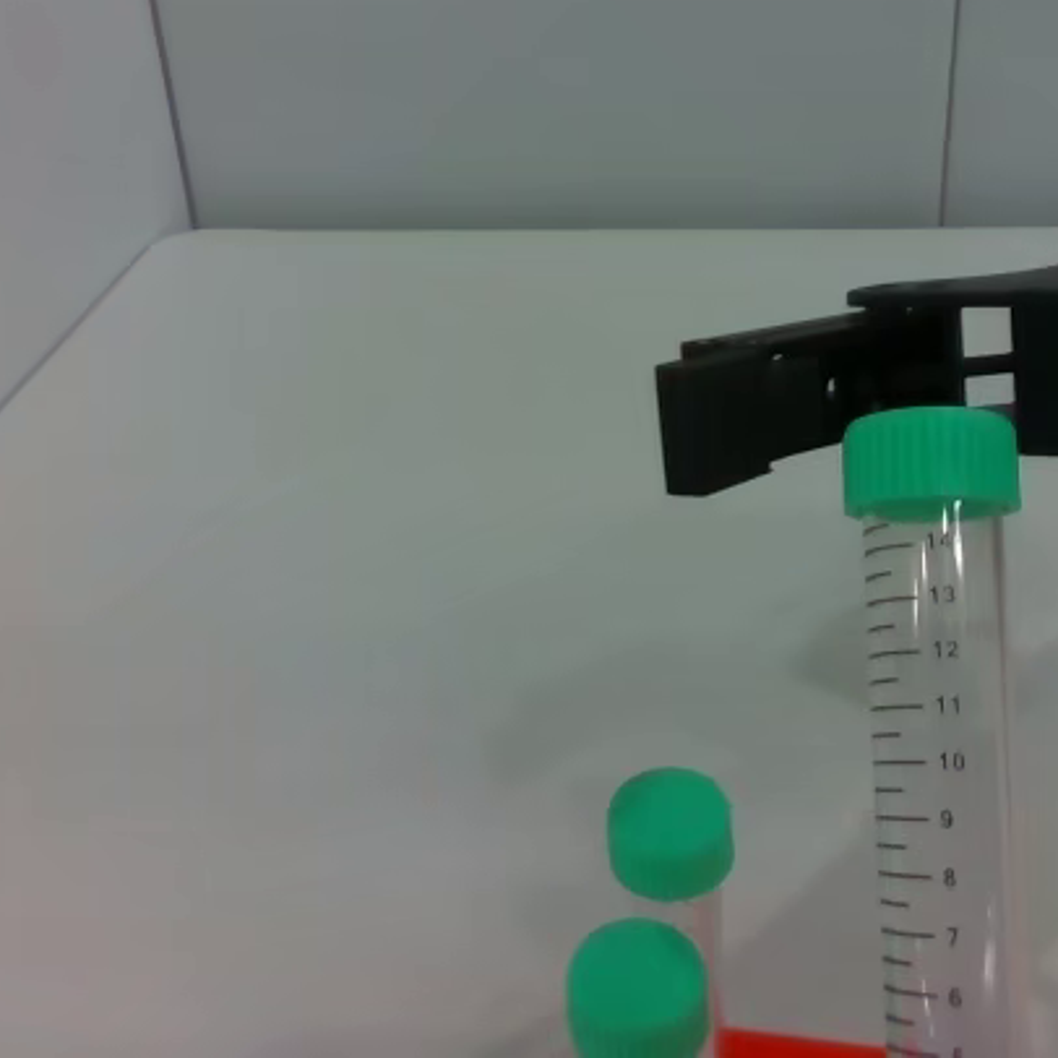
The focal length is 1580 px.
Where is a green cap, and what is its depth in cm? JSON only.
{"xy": [637, 1004], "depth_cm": 22.9}
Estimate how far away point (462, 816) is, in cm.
43.3
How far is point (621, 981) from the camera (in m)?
0.23
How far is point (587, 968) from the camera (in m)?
0.23
